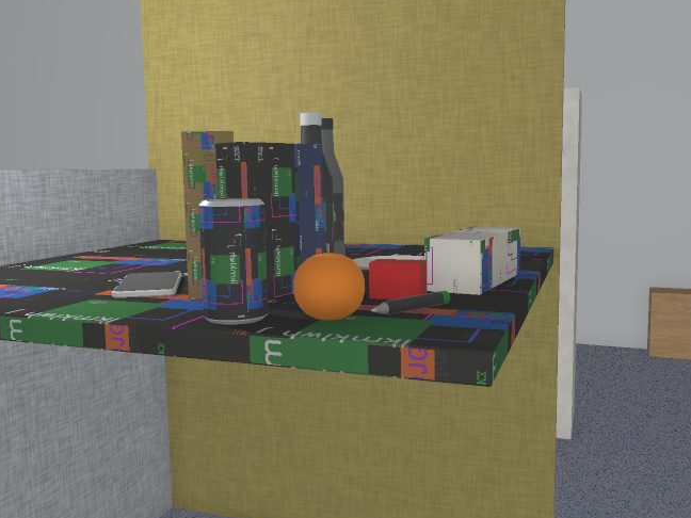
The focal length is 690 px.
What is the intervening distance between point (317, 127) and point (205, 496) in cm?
105.0

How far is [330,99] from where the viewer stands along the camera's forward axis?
1411 mm

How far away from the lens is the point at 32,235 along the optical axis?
4.026 feet

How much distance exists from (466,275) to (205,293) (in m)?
0.32

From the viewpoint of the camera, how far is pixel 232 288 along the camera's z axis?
672 millimetres

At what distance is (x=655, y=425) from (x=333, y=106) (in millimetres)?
1513

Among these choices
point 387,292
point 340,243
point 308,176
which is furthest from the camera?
point 340,243

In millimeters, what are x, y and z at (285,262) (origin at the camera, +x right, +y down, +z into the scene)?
(-73, 5, 830)

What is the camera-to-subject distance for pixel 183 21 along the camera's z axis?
1.50 metres

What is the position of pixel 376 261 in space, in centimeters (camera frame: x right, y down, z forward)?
(3.6, 0.3, 80.6)

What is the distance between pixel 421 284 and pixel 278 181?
0.673 ft

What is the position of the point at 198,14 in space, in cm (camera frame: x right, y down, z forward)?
(-31.9, -53.2, 148.8)

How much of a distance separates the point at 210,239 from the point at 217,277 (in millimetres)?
38

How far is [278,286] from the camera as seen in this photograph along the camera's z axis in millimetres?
823

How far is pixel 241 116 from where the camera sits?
1484 mm

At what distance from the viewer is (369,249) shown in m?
1.31

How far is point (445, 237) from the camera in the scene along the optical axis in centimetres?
85.7

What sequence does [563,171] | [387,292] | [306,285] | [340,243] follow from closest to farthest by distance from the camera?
[306,285] < [387,292] < [340,243] < [563,171]

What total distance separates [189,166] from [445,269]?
0.33 m

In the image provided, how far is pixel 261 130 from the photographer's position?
4.828 feet

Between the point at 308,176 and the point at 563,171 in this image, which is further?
the point at 563,171

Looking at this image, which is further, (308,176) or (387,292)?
(308,176)
